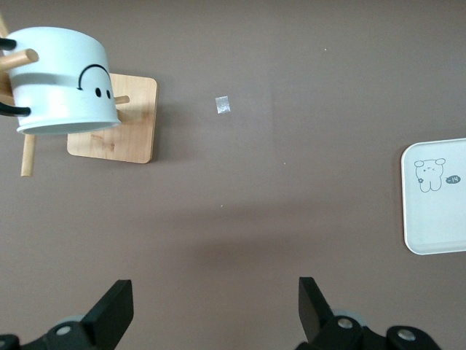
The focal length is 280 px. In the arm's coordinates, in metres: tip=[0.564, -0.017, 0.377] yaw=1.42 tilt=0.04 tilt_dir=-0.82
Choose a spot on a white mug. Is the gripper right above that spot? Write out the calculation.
White mug: at (62, 91)
Where the gripper would land: (234, 187)
Gap right in the image ≈ -0.150 m
Gap up in the image ≈ 0.132 m
Image right, in the arm's axes = (cos(yaw), sin(yaw)) = (cos(1.42), sin(1.42)) = (0.150, 0.989)
Image up, in the arm's axes = (-sin(yaw), cos(yaw)) = (-0.989, 0.150)
Move = gap right × image right + gap up × image up = -0.150 × (0.150, 0.989) + 0.132 × (-0.989, 0.150) = (-0.153, -0.129) m
Target = tip + move = (0.564, -0.017) + (-0.153, -0.129) = (0.411, -0.146) m
Distance to move = √((-0.153)² + (-0.129)²) = 0.200 m
Lined up (within 0.02 m)? 0.200 ≥ 0.02, so no
